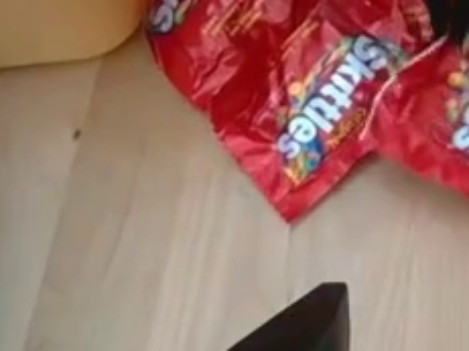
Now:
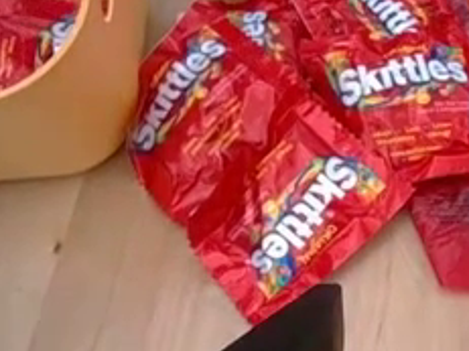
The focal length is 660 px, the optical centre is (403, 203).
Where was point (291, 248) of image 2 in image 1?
[319, 132]
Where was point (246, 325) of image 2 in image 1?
[274, 212]
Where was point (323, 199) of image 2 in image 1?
[352, 80]
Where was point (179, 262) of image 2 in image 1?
[203, 147]
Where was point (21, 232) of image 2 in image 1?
[39, 119]
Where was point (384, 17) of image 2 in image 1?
out of view
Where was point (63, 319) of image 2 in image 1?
[87, 206]
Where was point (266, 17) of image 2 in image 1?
out of view
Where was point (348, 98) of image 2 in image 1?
out of view
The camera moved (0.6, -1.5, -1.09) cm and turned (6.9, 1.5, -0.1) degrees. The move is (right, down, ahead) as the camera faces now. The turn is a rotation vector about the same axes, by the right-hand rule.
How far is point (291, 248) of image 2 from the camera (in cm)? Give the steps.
Match in image 1: (319, 132)
Lens distortion: small
Corrected for the turn = (319, 132) rotated by (-6.9, -1.5, 0.1) degrees = (302, 211)
Disparity in y = 211 - 248 = -37 px
Pixels from centre = 211 - 203 = 8 px
Depth = (focal length * move down - pixels from centre * move ahead) / disparity = (660 * (-1.5) - 8 * (-1.09)) / (-37) = (-990 - (-8.72)) / (-37) = -981.28 / (-37) = 26.5 cm
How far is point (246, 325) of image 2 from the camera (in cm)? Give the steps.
Match in image 1: (274, 212)
Lens distortion: small
Corrected for the turn = (274, 212) rotated by (-6.9, -1.5, 0.1) degrees = (255, 292)
Disparity in y = 292 - 325 = -33 px
Pixels from centre = 292 - 203 = 89 px
Depth = (focal length * move down - pixels from centre * move ahead) / disparity = (660 * (-1.5) - 89 * (-1.09)) / (-33) = (-990 - (-97.01)) / (-33) = -892.99 / (-33) = 27.1 cm
